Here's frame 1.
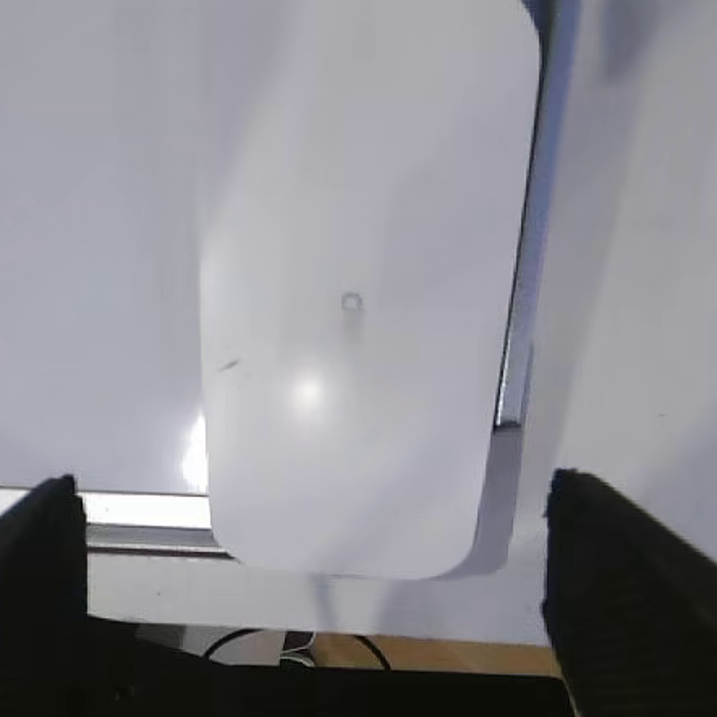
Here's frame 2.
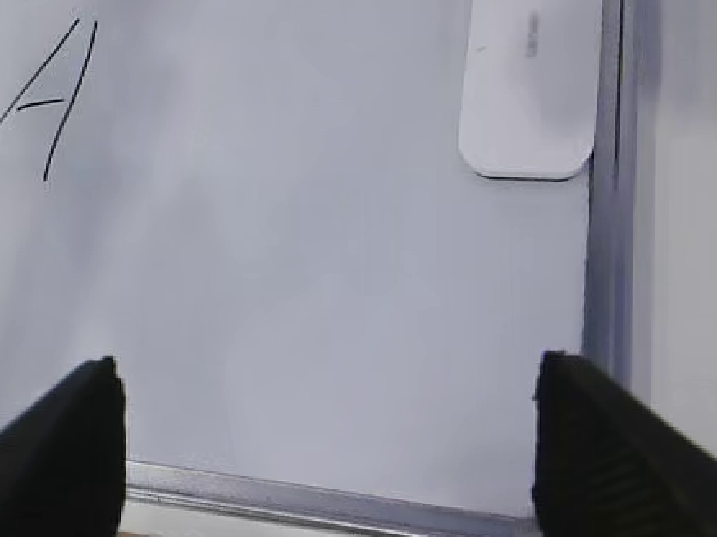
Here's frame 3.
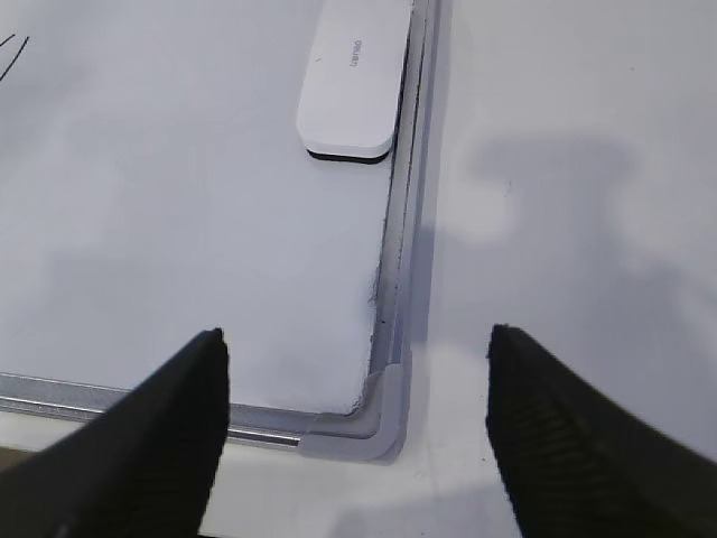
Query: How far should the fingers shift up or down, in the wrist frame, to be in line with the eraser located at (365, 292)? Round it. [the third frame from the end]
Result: up 2 cm
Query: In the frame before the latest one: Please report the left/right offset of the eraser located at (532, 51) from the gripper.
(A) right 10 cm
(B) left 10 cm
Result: (A)
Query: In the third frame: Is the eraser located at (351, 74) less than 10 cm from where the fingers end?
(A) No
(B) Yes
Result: (A)
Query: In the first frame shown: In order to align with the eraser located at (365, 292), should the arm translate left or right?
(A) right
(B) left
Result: (A)
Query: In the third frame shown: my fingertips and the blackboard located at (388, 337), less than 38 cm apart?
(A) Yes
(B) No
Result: (A)
